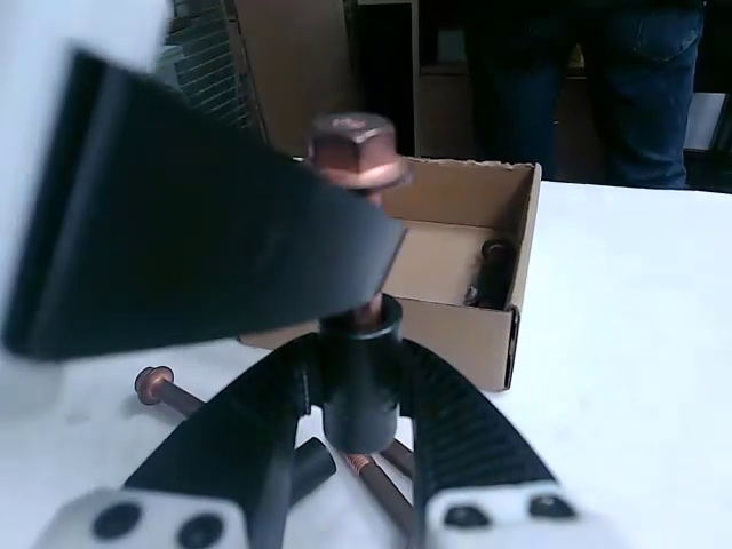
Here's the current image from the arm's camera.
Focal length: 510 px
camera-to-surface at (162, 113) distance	5.0 centimetres
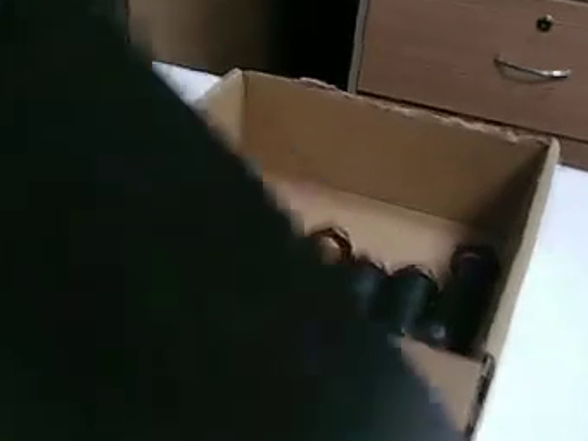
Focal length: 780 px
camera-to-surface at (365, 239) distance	36.1 centimetres
